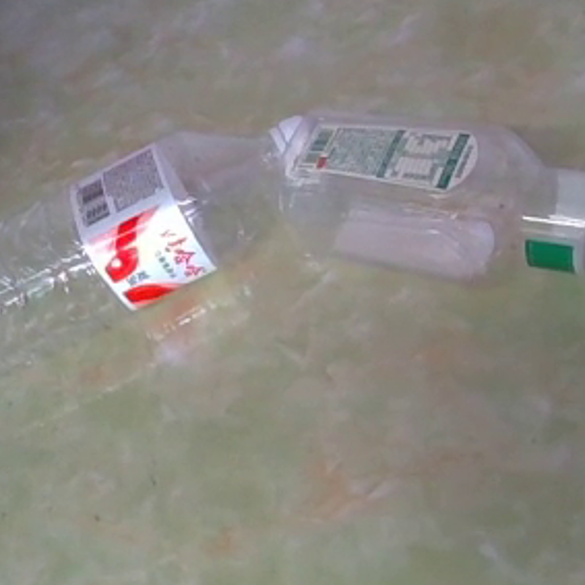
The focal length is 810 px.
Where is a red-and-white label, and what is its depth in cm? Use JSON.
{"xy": [143, 247], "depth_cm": 38.1}
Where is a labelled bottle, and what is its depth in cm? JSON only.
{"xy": [441, 199], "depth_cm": 32.0}
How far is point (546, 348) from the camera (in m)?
0.330
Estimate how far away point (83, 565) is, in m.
0.353
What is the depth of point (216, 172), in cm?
38.7
